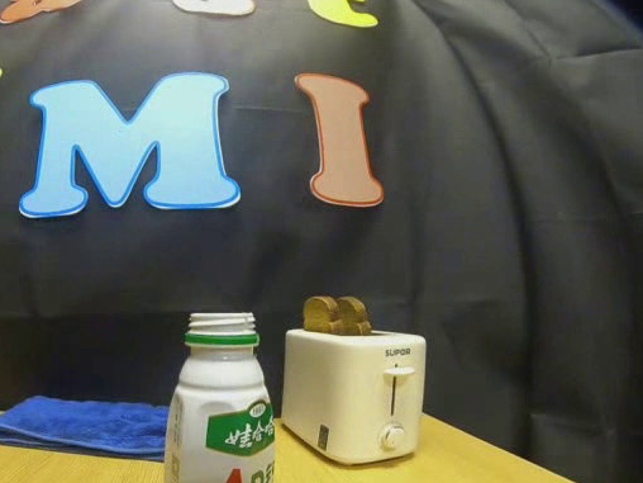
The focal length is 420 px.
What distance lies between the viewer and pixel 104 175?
22.16 inches

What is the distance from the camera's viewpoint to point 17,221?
1.643ft

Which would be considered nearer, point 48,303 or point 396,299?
point 48,303

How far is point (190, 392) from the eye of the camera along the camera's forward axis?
181mm

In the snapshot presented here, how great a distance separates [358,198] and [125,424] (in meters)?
0.55

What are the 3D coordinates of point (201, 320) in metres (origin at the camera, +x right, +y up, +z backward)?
(-0.063, -0.047, -0.203)

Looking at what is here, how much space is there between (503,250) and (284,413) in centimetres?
56.0

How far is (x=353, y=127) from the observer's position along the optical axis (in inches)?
29.33

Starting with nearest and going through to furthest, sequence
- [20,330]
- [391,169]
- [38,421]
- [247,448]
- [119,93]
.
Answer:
[247,448]
[38,421]
[20,330]
[119,93]
[391,169]

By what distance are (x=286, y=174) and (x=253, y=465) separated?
559 millimetres

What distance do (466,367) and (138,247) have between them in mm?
623

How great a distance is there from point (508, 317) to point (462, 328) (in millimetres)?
119

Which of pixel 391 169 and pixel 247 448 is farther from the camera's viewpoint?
pixel 391 169

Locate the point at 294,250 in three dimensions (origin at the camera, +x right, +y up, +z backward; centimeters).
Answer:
(-4.4, -1.6, -64.9)

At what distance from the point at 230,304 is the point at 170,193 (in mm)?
218

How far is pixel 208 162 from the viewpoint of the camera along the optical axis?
2.056ft

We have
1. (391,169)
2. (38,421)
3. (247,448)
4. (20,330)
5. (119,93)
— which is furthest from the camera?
(391,169)

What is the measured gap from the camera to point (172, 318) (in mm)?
560

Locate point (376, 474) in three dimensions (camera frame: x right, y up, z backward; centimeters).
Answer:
(8.5, -27.9, -38.4)

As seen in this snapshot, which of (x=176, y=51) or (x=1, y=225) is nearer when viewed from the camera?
(x=1, y=225)

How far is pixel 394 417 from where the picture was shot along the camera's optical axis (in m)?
0.42

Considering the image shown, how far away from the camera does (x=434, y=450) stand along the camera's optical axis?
0.47 metres

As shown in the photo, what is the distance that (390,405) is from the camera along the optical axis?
41.8 centimetres
